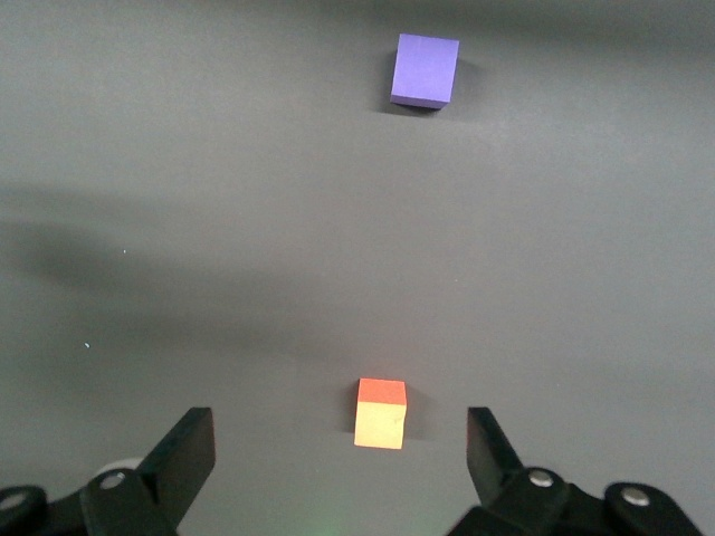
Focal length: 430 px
From where the picture was taken, the orange block at (380, 413) is about 53.2 centimeters away.
The z-distance from the camera to the surface at (254, 265) is 55.7 centimeters.
Along the camera's viewing axis, the surface at (575, 466) is 60.2 centimeters out.
The camera sees the surface at (501, 238) at a depth of 53.4 centimeters.
Of the two, the purple block at (425, 68) and the surface at (524, 169), the one nearest the camera is the purple block at (425, 68).
